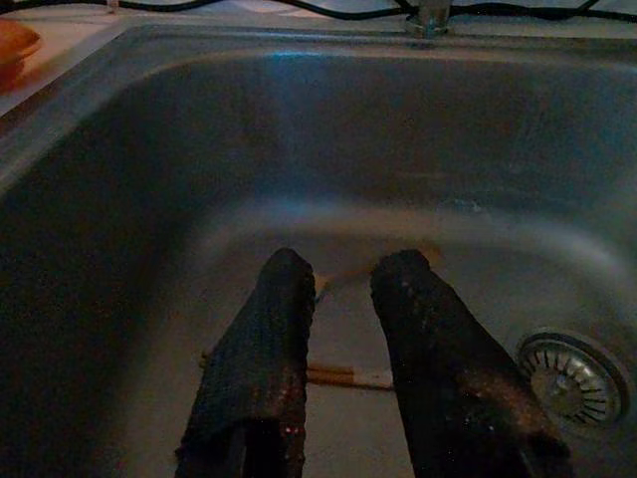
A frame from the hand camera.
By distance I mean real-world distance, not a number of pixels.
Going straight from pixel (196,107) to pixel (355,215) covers 18.1 centimetres.
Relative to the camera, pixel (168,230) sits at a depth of 32.5 centimetres.
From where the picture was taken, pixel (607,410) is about 31.3 centimetres away.
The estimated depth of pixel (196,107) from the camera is 31.0 centimetres.
